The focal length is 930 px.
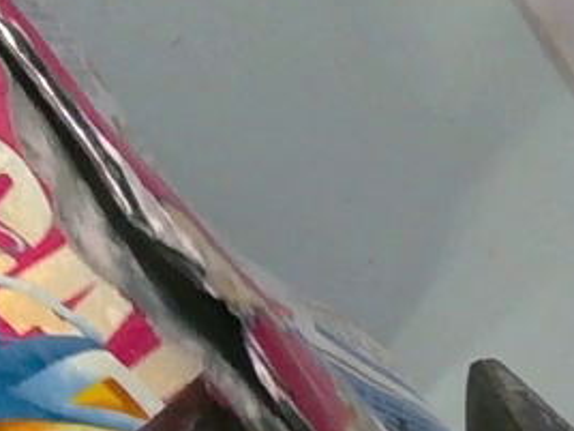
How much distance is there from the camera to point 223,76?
482 mm

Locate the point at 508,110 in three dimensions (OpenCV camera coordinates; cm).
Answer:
(14.2, -6.7, 58.4)

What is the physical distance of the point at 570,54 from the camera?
0.63m

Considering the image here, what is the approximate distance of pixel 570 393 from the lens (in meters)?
0.55

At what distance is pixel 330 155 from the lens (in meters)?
0.50

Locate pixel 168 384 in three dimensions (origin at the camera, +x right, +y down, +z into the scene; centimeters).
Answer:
(-2.0, 2.9, 15.8)

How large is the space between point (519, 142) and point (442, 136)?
0.214 feet

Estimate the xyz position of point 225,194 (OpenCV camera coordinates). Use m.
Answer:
(-0.029, -0.010, 0.465)

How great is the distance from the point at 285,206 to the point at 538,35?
24.9 cm

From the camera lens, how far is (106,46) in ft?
1.49

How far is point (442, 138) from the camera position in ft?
1.80

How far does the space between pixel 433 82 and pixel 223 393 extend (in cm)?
45.9

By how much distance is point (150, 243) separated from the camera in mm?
116

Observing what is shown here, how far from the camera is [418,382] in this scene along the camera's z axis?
49.3 centimetres

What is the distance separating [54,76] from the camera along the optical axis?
0.11 m

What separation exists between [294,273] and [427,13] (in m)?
0.20

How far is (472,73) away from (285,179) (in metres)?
0.16
